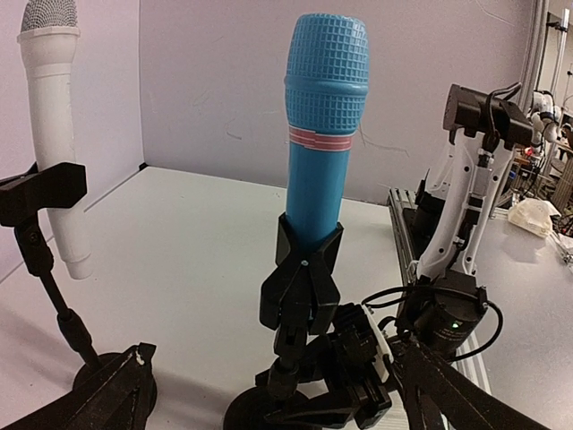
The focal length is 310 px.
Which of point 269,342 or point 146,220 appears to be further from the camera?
point 146,220

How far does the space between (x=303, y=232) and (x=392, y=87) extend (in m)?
0.636

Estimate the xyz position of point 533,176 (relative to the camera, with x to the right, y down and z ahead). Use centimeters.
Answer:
(231.1, -29.6, 208.7)

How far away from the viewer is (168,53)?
0.730 meters

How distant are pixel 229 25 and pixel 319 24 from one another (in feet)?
2.200

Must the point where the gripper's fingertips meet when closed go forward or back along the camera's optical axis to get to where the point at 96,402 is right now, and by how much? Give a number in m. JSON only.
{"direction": "back", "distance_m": 0.035}

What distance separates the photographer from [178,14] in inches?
26.49

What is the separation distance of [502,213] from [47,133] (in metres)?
1.053

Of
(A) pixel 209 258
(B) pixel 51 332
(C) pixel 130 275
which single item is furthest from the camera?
(A) pixel 209 258

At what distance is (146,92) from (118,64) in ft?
0.452

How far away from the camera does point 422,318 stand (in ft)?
0.815

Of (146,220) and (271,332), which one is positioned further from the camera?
(146,220)

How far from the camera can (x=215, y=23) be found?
67.3 cm

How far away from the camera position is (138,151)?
0.861 m

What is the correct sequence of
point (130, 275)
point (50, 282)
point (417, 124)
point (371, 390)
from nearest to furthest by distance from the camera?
point (50, 282)
point (371, 390)
point (130, 275)
point (417, 124)

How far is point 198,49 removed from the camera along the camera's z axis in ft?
2.343

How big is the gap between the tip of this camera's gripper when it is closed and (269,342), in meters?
0.325

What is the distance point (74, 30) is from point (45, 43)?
0.025 metres

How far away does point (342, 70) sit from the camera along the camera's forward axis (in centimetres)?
13.8

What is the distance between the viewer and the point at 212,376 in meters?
0.336

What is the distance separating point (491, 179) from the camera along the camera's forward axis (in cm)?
26.5

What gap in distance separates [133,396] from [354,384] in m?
0.204

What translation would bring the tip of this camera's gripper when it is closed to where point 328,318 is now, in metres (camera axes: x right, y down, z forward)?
(0.031, 0.013, 0.083)

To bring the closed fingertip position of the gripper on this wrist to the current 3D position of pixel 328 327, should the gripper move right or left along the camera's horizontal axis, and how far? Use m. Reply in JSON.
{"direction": "right", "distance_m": 0.032}

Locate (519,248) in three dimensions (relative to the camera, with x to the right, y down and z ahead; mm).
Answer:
(628, 101, 617)

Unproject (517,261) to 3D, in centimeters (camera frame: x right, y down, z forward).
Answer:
(57.5, 12.4, 57.2)

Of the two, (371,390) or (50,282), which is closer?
(50,282)
